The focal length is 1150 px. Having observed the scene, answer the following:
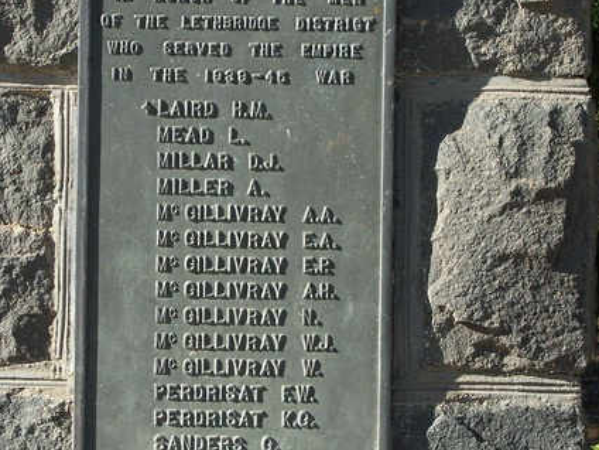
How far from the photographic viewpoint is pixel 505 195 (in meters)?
2.61

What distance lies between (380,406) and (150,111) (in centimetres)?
83

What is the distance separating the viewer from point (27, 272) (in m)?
2.56

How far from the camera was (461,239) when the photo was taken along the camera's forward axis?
2.61 meters

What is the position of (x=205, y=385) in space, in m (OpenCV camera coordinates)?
(-0.21, 0.36, 2.57)

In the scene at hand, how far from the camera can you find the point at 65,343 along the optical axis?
8.45 feet

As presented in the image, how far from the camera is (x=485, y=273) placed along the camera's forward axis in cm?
262

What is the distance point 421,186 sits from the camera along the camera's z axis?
8.59ft

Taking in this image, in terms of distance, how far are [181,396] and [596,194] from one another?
3.51 feet

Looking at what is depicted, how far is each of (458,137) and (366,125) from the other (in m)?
0.22

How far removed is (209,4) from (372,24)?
364mm

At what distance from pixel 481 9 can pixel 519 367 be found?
2.67ft

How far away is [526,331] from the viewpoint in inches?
104

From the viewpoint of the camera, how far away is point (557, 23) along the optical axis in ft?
8.66

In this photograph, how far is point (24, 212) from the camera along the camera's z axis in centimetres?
256

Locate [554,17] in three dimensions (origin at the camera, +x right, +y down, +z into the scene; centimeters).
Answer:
(58, -47, 264)

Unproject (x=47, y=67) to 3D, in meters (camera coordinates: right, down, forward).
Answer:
(-0.57, -0.36, 2.57)

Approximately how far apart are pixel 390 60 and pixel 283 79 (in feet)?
0.79
